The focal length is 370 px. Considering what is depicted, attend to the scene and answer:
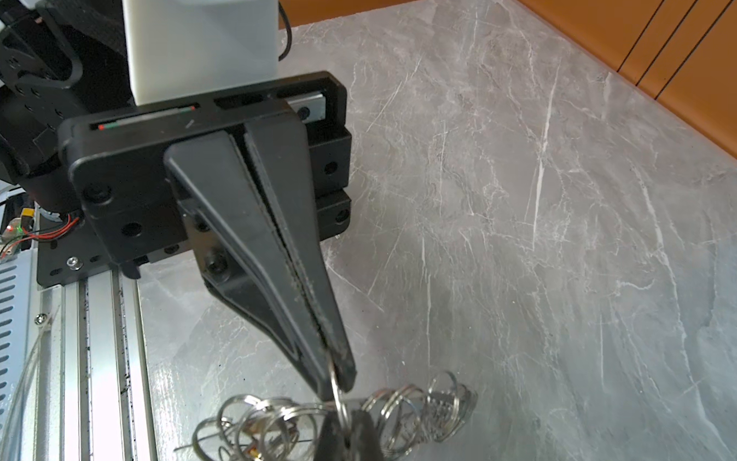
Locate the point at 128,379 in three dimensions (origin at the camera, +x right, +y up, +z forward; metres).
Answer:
(-0.203, -0.118, 0.305)

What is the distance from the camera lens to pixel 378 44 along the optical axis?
593 millimetres

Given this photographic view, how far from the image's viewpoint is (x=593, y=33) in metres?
0.635

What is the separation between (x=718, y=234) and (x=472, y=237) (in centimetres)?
27.3

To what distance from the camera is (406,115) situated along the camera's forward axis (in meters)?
0.502

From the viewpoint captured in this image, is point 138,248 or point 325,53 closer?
point 138,248

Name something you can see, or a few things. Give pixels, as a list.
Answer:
- ring [337, 397]

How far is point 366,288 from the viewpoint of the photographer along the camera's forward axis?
358 millimetres

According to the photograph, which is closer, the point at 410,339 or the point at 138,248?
the point at 138,248

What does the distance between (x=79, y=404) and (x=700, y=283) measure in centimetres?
57.8

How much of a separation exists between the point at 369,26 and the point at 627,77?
42.7cm

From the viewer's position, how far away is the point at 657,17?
1.806 feet

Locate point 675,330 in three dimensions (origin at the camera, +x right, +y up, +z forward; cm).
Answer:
(28.1, -8.6, 35.9)

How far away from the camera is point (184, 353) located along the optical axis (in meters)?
0.312

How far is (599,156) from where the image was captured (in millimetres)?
481

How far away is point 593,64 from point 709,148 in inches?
7.68

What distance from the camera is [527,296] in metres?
0.366

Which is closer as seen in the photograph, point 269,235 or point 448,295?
point 269,235
